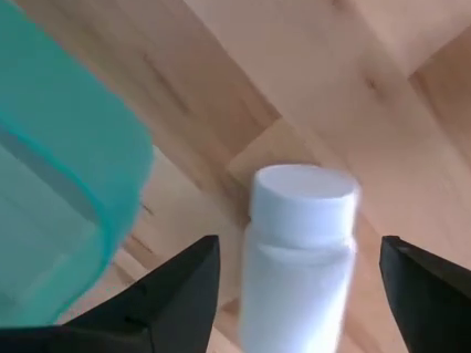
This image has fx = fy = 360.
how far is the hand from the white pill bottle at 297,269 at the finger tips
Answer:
11 millimetres
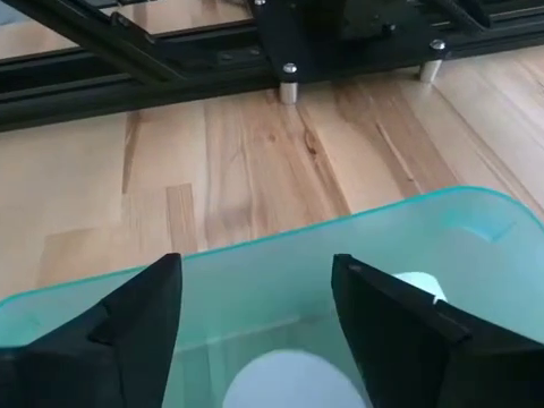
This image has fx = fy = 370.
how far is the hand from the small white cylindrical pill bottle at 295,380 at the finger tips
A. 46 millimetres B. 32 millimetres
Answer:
B
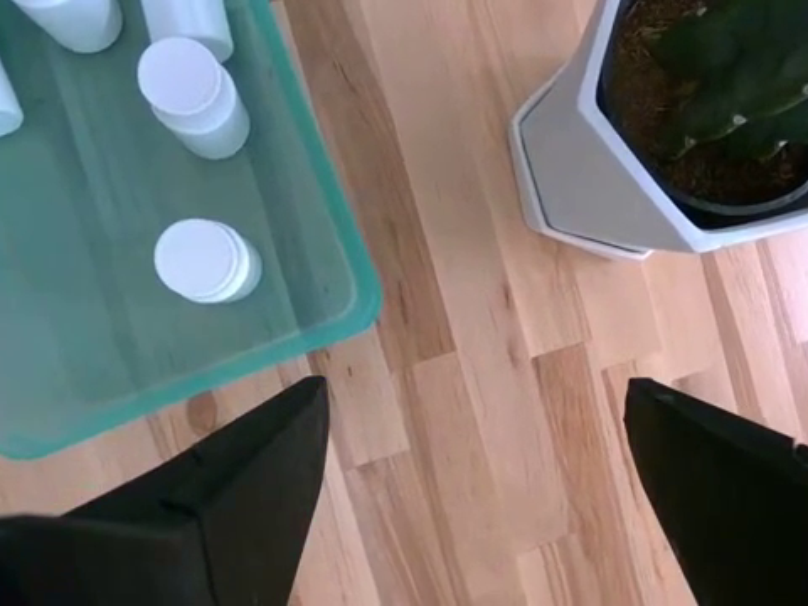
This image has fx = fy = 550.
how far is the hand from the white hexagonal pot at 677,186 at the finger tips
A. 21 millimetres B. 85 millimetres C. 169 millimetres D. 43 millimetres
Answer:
C
